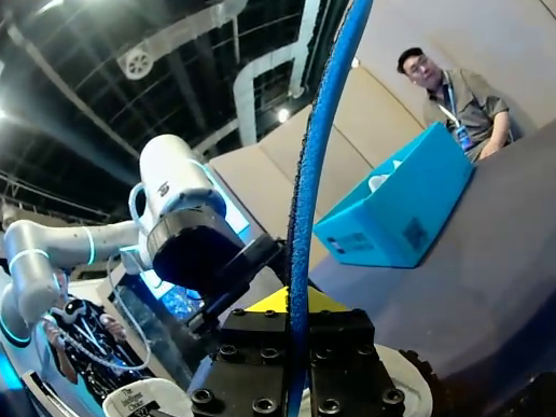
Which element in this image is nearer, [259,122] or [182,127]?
[182,127]

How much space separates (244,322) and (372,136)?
8.620ft

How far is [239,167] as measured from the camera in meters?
2.125

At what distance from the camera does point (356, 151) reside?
93.55 inches

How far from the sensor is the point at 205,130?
5.198 metres

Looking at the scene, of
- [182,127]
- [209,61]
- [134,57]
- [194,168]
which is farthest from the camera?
[182,127]

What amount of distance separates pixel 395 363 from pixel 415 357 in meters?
0.023

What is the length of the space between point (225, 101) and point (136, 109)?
2.140 meters

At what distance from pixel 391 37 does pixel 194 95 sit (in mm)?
4157

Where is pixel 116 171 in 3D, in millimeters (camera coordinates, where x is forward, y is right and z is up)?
(4112, -3639, 789)

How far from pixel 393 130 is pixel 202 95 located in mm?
3937

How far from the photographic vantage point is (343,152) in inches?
93.78

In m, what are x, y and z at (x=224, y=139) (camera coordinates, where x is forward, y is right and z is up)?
(5.767, -1.448, 1.827)

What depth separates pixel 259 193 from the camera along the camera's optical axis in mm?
2084

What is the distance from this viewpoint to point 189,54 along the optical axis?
10.654ft

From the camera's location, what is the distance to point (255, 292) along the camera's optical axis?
1.863 meters

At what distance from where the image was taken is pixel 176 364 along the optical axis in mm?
1869

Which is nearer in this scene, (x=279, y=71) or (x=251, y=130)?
(x=279, y=71)

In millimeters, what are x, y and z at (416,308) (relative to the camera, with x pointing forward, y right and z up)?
(227, 171, -128)

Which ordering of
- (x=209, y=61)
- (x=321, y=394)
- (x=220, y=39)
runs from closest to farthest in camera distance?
(x=321, y=394) → (x=220, y=39) → (x=209, y=61)

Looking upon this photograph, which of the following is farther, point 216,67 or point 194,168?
point 216,67

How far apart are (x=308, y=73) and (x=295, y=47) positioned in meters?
1.033

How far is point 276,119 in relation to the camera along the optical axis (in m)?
5.893
